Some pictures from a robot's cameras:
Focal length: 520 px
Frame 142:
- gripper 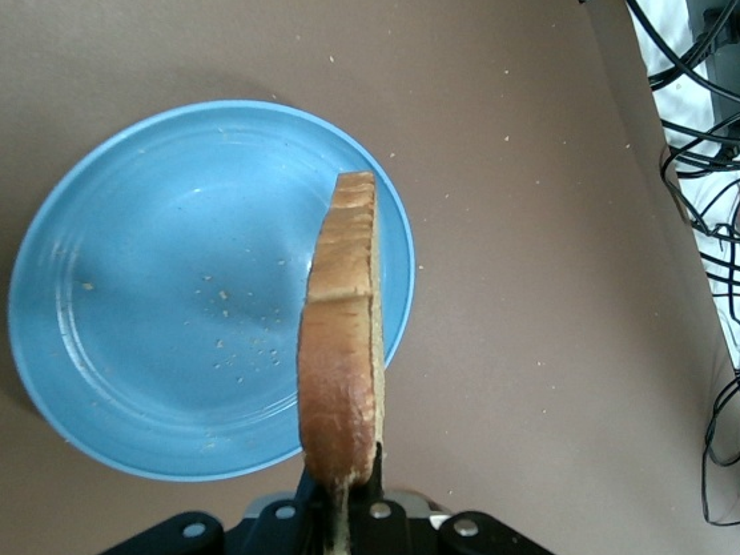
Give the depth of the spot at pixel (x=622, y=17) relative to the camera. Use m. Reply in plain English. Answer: From where the picture was taken, the spot at pixel (x=622, y=17) is about 0.366 m away.
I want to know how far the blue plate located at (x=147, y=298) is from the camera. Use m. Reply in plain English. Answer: The depth of the blue plate located at (x=147, y=298) is 0.253 m.
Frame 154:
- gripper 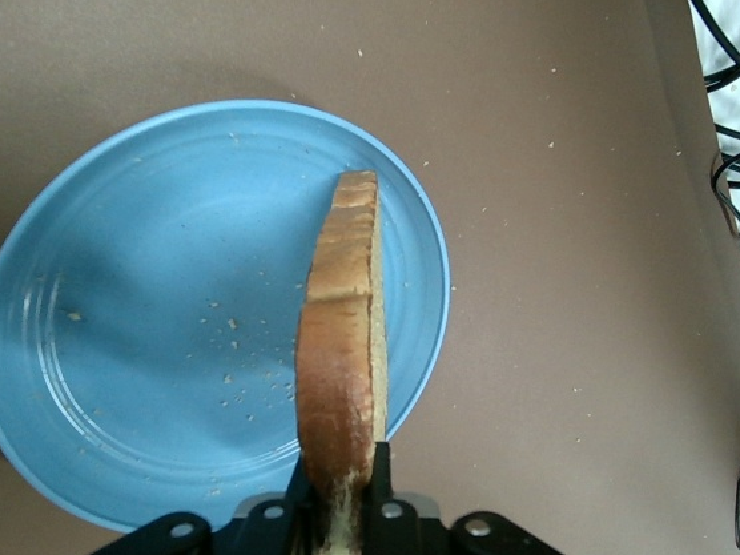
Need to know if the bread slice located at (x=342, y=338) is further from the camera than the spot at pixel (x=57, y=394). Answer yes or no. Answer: no
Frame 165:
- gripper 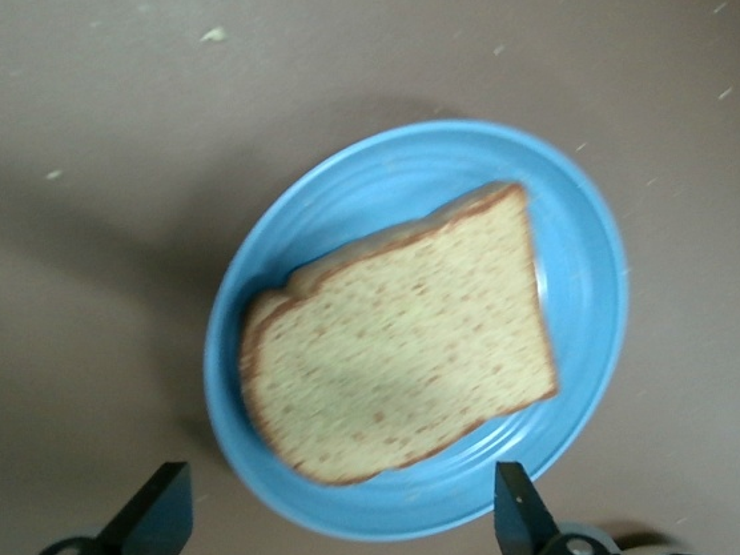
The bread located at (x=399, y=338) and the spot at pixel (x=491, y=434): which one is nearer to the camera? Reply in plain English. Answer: Of the bread located at (x=399, y=338) and the spot at pixel (x=491, y=434), nearest the camera position is the bread located at (x=399, y=338).
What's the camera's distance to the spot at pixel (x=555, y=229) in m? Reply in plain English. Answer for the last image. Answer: The camera is separated from the spot at pixel (x=555, y=229) by 0.244 m.
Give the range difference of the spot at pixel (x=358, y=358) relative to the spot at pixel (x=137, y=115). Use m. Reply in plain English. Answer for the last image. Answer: Behind the spot at pixel (x=137, y=115), at a greater camera distance, sits the spot at pixel (x=358, y=358), by 0.030 m.
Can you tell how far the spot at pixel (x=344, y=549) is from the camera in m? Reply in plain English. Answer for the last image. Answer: The distance from the camera to the spot at pixel (x=344, y=549) comes out to 0.283 m.
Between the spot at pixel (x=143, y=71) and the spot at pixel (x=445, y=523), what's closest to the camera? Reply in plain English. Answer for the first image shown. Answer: Between the spot at pixel (x=445, y=523) and the spot at pixel (x=143, y=71), the nearer to the camera turns out to be the spot at pixel (x=445, y=523).
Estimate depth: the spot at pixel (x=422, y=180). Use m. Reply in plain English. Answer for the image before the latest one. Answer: Relative to the camera, the spot at pixel (x=422, y=180) sits at a depth of 0.271 m.
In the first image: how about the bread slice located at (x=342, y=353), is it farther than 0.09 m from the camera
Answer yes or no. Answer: yes
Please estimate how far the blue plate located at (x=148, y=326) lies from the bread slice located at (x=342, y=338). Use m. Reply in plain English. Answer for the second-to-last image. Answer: The segment joining the blue plate located at (x=148, y=326) and the bread slice located at (x=342, y=338) has a length of 0.129 m.
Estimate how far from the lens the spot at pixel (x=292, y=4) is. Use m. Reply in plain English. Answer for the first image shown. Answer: The distance between the lens and the spot at pixel (x=292, y=4) is 0.248 m.
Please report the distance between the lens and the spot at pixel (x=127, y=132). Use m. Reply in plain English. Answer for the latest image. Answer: From the look of it, the spot at pixel (x=127, y=132) is 0.190 m from the camera.
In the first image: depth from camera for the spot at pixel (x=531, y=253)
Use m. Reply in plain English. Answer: The spot at pixel (x=531, y=253) sits 0.398 m from the camera.
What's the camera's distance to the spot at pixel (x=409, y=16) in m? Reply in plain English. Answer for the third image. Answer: The spot at pixel (x=409, y=16) appears at a camera distance of 0.207 m.
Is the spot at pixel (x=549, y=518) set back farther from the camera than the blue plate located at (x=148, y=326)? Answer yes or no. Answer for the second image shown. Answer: yes
